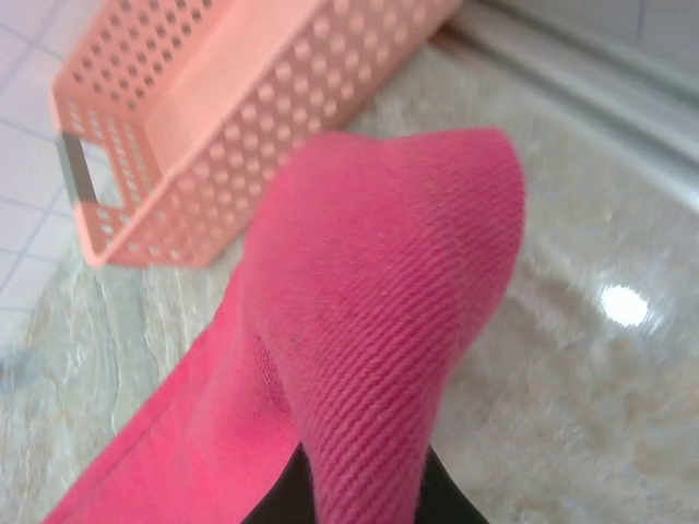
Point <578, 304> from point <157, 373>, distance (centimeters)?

31.6

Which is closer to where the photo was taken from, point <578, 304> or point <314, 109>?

point <578, 304>

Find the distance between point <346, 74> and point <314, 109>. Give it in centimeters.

2.8

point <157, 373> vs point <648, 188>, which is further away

point <157, 373>

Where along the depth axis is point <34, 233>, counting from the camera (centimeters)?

44.1

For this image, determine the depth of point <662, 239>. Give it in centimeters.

18.5

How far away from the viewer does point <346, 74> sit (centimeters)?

25.4

